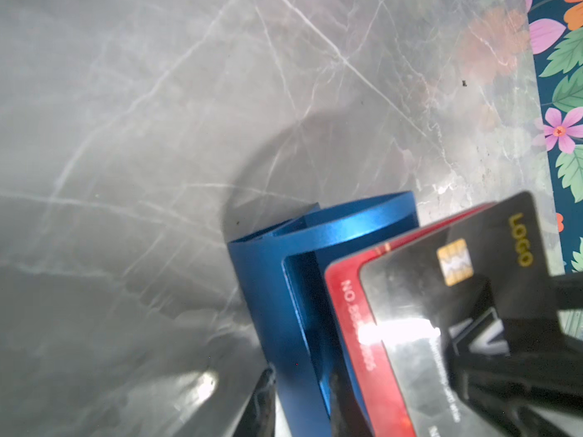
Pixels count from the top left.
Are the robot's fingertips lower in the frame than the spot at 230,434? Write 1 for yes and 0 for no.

0

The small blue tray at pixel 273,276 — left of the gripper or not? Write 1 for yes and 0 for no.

1

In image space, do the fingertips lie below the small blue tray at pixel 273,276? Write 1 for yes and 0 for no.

1

